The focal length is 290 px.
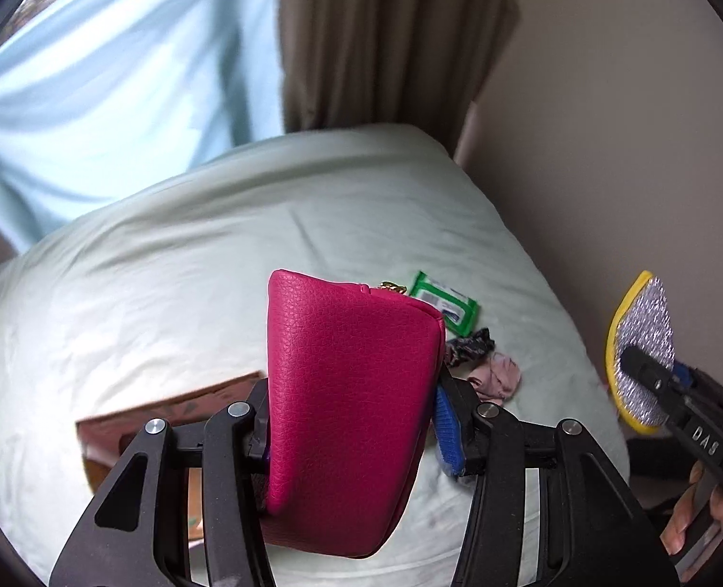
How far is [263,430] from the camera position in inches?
2.83

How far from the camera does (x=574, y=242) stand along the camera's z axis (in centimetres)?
54.4

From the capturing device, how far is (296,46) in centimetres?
41.6

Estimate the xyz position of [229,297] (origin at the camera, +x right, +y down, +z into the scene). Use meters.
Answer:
(-0.225, 0.008, 0.463)

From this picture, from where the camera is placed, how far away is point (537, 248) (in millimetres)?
661

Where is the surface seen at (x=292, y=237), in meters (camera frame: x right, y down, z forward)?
(-0.132, -0.107, 0.541)

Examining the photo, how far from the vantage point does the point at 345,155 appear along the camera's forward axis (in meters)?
0.61

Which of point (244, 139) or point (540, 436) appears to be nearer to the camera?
point (540, 436)

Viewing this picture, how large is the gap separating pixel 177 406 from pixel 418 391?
12.91 inches

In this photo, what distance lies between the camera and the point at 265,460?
6.6 cm

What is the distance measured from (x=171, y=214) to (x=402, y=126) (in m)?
0.61

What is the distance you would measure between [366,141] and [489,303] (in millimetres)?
468

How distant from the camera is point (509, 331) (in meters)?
0.47

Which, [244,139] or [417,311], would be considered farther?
[244,139]

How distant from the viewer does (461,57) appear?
0.52 m

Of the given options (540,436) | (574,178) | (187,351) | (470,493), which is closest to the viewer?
(540,436)

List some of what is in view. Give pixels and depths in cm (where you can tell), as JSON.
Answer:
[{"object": "cardboard box", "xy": [173, 413], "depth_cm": 28.2}, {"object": "magenta pouch", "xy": [350, 408], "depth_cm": 7.5}, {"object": "green wipes pack", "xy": [447, 305]}, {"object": "dark patterned scrunchie", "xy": [471, 348], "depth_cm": 40.2}, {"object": "bed", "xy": [173, 274], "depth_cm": 47.2}]

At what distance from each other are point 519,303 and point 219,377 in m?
0.54
